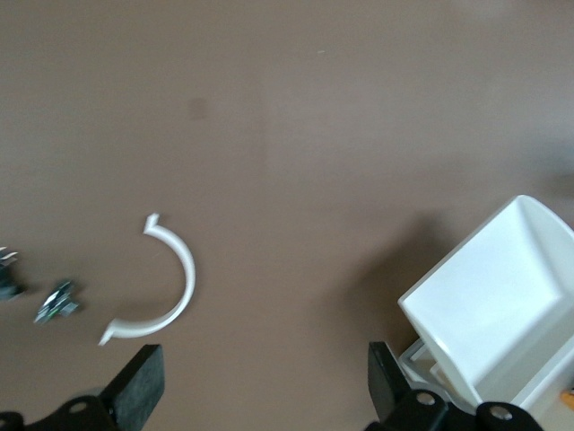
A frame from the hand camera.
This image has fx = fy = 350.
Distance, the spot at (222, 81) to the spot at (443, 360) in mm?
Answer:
481 millimeters
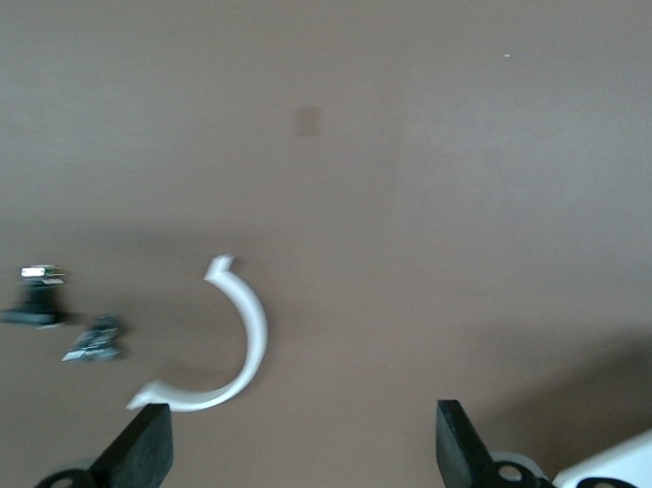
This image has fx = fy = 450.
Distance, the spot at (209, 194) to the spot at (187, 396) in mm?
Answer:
226 millimeters
